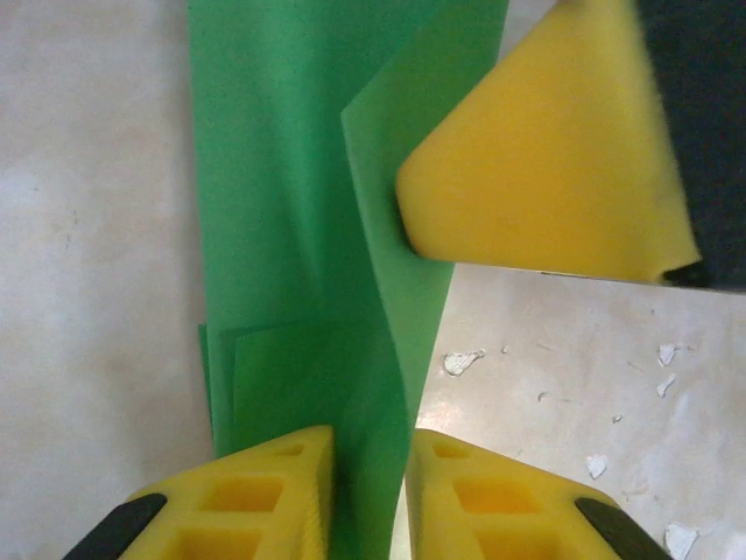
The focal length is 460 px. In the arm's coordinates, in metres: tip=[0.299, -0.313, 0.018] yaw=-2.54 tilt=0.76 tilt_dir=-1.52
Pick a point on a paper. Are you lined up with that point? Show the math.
Paper: at (324, 308)
Going straight down, the gripper lands at: (369, 451)
Error right in the picture ~ -0.010 m
Error up in the picture ~ 0.028 m
Picture right, in the arm's axes = (cos(yaw), sin(yaw)) = (cos(-2.54), sin(-2.54)) = (-0.824, -0.566)
Picture up, in the arm's axes = (-sin(yaw), cos(yaw)) = (0.566, -0.824)
Move = error right * picture right + error up * picture up = -0.010 * (-0.824, -0.566) + 0.028 * (0.566, -0.824) = (0.024, -0.017) m
New position = tip + move = (0.299, -0.313) + (0.024, -0.017) = (0.323, -0.330) m
Distance to move = sqrt(0.024**2 + (-0.017)**2) = 0.029 m
Lined up (within 0.02 m)? 0.029 >= 0.02, so no
